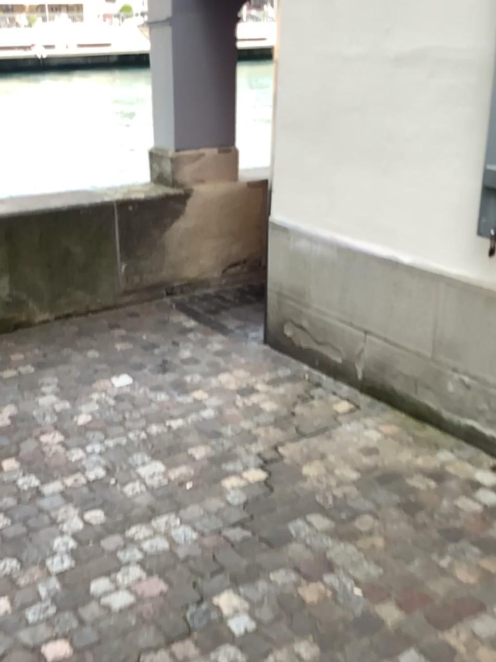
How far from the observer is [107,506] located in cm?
297

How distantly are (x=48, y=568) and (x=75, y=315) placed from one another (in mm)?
2521

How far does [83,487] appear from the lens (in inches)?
122

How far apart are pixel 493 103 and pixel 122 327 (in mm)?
2482

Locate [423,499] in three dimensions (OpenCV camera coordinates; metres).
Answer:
(0.63, 0.60, 2.96)

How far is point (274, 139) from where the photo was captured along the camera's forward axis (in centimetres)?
423

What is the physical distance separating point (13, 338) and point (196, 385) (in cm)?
127

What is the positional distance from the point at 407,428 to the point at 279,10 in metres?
2.06

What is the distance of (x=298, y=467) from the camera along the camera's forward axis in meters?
3.20

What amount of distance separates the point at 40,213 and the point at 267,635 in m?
3.22

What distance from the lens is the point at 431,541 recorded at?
271 centimetres

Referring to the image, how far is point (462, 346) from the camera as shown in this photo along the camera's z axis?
338 cm

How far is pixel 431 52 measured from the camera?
128 inches

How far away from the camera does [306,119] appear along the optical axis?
3999 millimetres

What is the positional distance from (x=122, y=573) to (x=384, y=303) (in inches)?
69.7

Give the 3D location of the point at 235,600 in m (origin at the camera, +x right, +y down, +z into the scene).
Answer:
(-0.04, 0.80, 2.44)

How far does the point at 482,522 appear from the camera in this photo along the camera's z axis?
281cm

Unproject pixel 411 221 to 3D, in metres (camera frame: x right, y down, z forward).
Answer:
(0.68, -0.46, 3.51)
